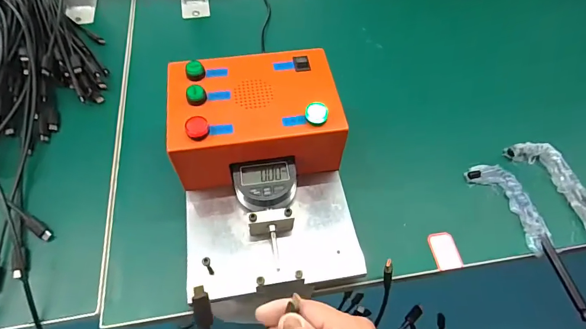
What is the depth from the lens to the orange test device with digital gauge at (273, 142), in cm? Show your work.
Opposite edges: (246, 54), (276, 283)
Actual size across the line of sight ~ 21.3 cm
Size in the image = sqrt((276 - 246)**2 + (283 - 54)**2) = 231 px
Focal length ~ 360 px
Distance from the camera = focal length * actual size / size in the image = 360 * 21.3 / 231 = 33.2 cm
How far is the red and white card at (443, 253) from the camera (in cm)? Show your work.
Opposite edges: (438, 232), (452, 269)
Actual size across the line of sight ~ 3.7 cm
Size in the image = sqrt((452 - 438)**2 + (269 - 232)**2) = 40 px
Distance from the camera = focal length * actual size / size in the image = 360 * 3.7 / 40 = 33.3 cm
